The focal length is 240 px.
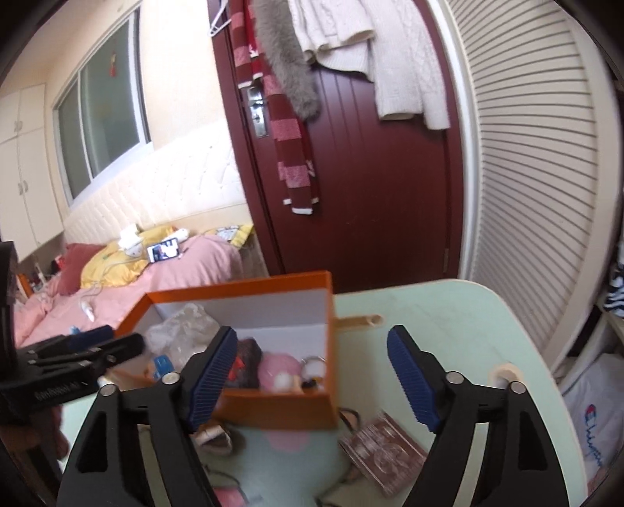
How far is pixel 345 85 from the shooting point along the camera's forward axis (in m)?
0.606

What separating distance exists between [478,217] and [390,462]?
82.3cm

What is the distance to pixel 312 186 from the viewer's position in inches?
28.93

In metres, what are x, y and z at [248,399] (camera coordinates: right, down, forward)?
(-0.038, 0.080, 0.124)

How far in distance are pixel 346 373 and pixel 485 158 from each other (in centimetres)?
74.3

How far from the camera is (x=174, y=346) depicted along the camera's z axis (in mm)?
231

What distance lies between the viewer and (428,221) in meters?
0.782

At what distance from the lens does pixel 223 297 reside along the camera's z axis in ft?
0.799

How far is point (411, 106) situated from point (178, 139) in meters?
0.853

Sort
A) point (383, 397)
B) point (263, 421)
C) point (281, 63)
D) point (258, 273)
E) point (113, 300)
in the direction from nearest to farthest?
point (263, 421)
point (383, 397)
point (281, 63)
point (113, 300)
point (258, 273)

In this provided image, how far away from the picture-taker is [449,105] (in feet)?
1.782

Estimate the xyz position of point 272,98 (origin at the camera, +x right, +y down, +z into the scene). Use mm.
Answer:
(-114, -491, 573)

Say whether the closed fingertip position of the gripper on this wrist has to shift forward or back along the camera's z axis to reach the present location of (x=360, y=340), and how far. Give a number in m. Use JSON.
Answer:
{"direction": "forward", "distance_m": 0.097}

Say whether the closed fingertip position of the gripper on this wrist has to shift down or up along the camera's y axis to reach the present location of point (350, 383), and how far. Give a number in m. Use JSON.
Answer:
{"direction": "down", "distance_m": 0.065}

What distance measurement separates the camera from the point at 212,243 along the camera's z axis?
765mm

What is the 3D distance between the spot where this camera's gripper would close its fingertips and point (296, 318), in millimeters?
125

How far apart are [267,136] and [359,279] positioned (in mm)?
643

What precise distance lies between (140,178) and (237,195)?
54.5cm

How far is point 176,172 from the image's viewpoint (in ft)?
2.717

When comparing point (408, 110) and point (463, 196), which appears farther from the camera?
point (463, 196)

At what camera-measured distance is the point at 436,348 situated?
0.640 ft

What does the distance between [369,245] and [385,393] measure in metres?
0.739

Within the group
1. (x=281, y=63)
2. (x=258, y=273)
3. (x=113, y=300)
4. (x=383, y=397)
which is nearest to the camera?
(x=383, y=397)

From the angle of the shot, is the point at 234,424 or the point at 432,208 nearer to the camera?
the point at 234,424

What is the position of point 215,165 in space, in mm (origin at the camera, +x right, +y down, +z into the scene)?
(-362, -375, 797)

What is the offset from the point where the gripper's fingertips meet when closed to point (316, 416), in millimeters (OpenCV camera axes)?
(2, 61, 4)
